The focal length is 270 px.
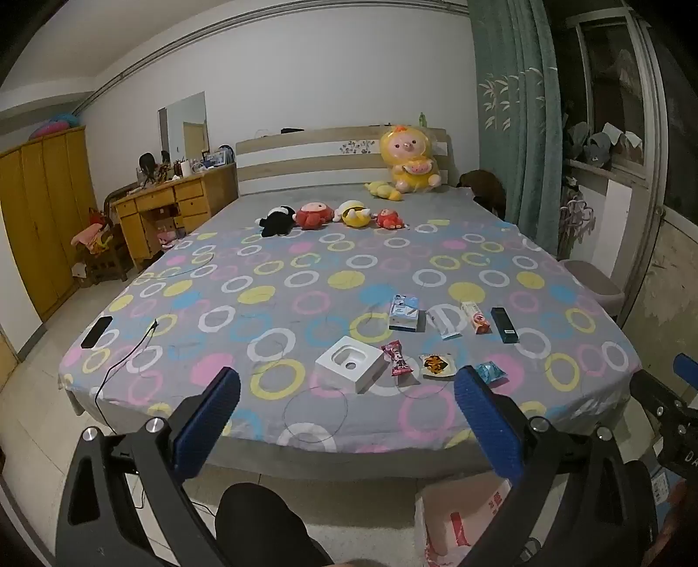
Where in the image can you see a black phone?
(97, 332)

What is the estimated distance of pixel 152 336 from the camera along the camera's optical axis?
0.599m

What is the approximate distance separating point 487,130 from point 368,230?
58.33 inches

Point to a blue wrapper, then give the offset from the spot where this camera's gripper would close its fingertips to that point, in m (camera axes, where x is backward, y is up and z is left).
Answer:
(490,373), offset (-0.297, -0.114, -0.269)

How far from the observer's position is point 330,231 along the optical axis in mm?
1186

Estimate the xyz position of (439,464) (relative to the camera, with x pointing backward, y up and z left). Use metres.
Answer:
(-0.393, -0.312, -0.170)

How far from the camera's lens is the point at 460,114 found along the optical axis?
1705 millimetres

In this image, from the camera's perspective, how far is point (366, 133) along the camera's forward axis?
1.850 m

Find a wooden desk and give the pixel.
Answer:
(174, 205)

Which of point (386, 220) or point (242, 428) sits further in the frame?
point (386, 220)

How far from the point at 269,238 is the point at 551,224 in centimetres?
144.3

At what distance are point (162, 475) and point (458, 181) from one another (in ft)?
7.948

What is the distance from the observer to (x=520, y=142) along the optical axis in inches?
43.97

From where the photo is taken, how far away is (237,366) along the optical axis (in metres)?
0.518

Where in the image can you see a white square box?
(351, 364)

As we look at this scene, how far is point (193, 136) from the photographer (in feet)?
6.246

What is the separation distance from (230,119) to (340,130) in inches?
39.55

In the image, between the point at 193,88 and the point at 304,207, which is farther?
the point at 193,88

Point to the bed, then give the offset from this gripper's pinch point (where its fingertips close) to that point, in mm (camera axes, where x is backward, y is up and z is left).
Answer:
(305, 271), offset (-734, 107, 130)

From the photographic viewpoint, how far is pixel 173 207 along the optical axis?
194.2 centimetres

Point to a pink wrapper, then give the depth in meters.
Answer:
(397,359), 0.473 meters

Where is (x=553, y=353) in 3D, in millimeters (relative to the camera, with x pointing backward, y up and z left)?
(-461, -138, -472)

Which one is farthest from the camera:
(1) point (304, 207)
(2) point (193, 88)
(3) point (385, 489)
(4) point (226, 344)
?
(2) point (193, 88)
